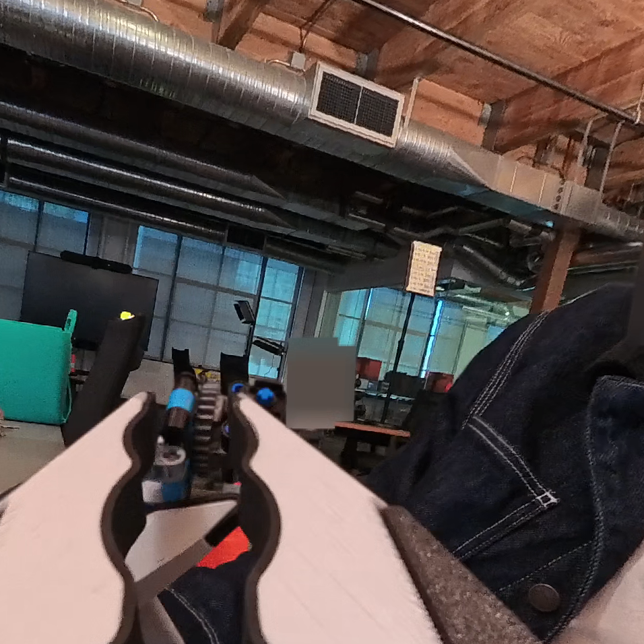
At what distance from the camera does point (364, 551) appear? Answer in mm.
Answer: 83 mm.
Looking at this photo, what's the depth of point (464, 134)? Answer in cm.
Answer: 537.8 cm.
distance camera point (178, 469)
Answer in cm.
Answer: 14.1 cm.
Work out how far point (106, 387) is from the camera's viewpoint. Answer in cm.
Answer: 108.0 cm.
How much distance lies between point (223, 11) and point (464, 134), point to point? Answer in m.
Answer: 2.227 m.
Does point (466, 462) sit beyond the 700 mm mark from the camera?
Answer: No.
